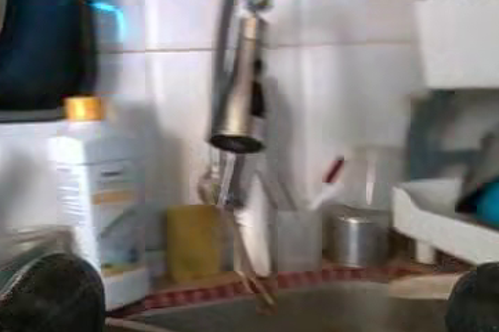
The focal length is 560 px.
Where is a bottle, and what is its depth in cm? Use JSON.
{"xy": [97, 162], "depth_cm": 55.7}
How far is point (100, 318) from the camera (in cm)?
10.0
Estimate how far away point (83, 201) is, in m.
0.561
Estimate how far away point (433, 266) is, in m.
0.674
